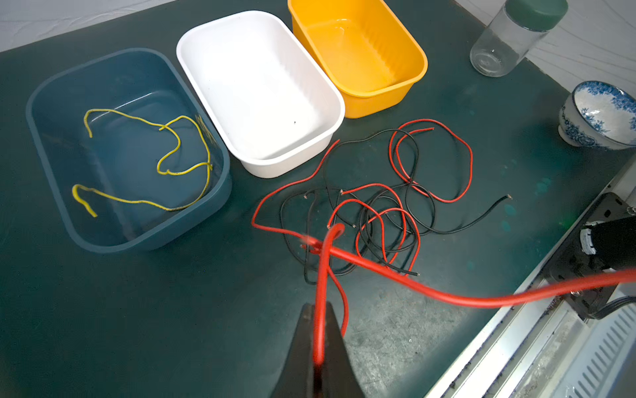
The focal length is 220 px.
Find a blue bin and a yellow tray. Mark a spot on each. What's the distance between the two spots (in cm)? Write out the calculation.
Blue bin: at (131, 82), depth ≈ 32.5 cm
Yellow tray: at (354, 36), depth ≈ 44.5 cm
Offset in the image plane ≈ 37.5 cm
Depth offset = 44.5 − 32.5 = 12.0 cm
Straight-line distance = √(offset in the image plane² + depth offset²) = √(37.5² + 12.0²) = 39.4 cm
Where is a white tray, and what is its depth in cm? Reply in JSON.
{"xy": [270, 98], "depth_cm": 37.2}
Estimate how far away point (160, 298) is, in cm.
25.8
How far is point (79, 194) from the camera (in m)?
0.243
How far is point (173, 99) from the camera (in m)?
0.349
